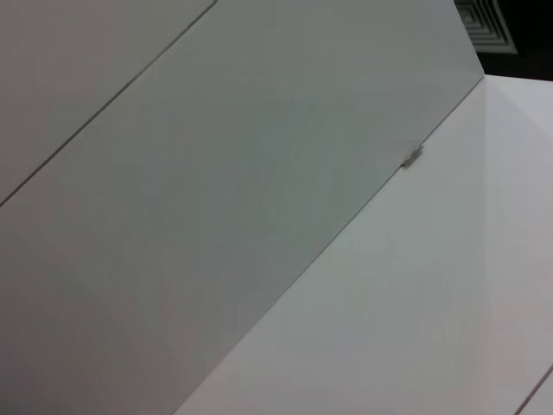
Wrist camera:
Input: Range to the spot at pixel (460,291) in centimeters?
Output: 68.0 cm.
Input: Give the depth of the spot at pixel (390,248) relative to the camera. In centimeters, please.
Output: 78.9 cm.
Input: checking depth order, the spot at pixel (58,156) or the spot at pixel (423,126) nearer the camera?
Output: The spot at pixel (58,156).
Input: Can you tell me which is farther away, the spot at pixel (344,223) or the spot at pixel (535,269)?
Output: The spot at pixel (344,223).
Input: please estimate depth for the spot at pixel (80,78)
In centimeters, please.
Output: 60.7 cm.
